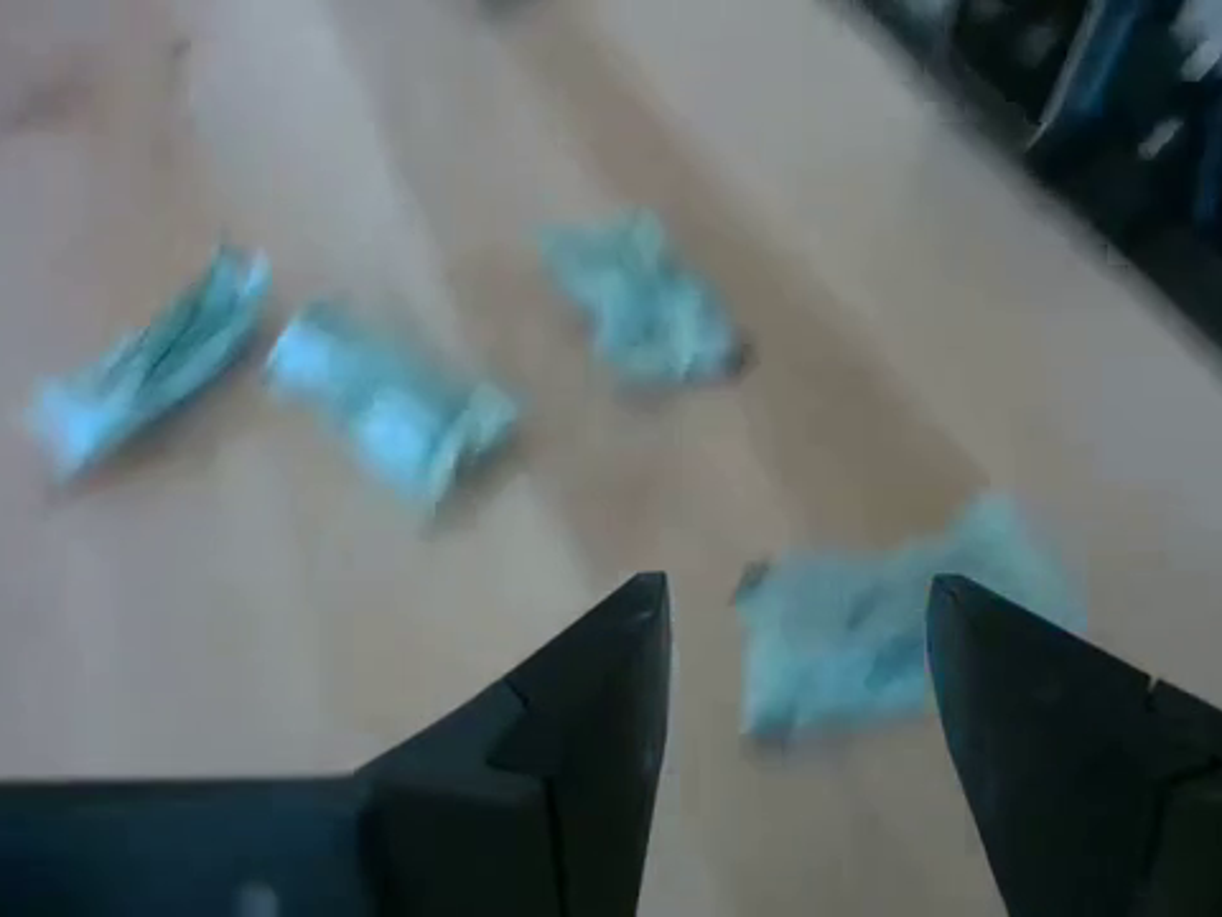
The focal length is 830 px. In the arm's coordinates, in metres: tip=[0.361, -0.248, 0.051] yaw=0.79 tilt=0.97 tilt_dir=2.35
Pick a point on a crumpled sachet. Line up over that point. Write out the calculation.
Crumpled sachet: at (874, 632)
Going straight down, the gripper lands at: (786, 702)
Offset right in the image ≈ 0.016 m
Offset up in the image ≈ 0.011 m
Image right, in the arm's axes = (cos(yaw), sin(yaw)) = (cos(0.79), sin(0.79)) = (0.704, 0.710)
Image up, in the arm's axes = (-sin(yaw), cos(yaw)) = (-0.710, 0.704)
Move = offset right × image right + offset up × image up = 0.016 × (0.704, 0.710) + 0.011 × (-0.710, 0.704) = (0.003, 0.019) m
Target = tip + move = (0.361, -0.248) + (0.003, 0.019) = (0.364, -0.229) m
Length of the move = √(0.003² + 0.019²) = 0.019 m
Lined up to begin with (within 0.02 m)? 0.019 < 0.02, so yes
